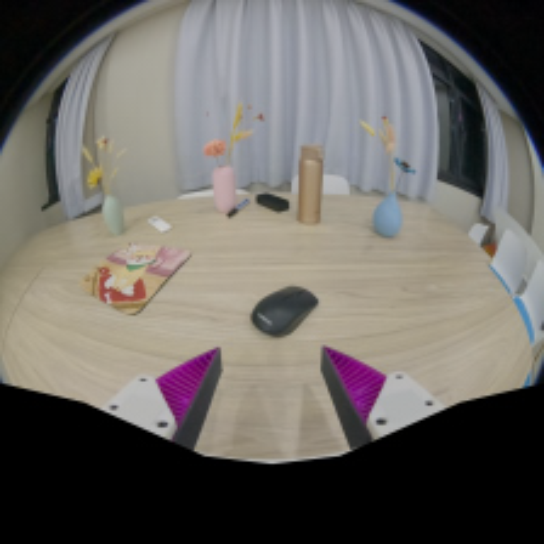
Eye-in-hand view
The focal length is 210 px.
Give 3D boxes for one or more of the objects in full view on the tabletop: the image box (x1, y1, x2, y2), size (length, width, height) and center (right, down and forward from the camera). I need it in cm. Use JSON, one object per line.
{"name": "black computer mouse", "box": [250, 287, 318, 338], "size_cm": [9.2, 5.3, 3.3], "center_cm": [2.0, 5.7, 29.4]}

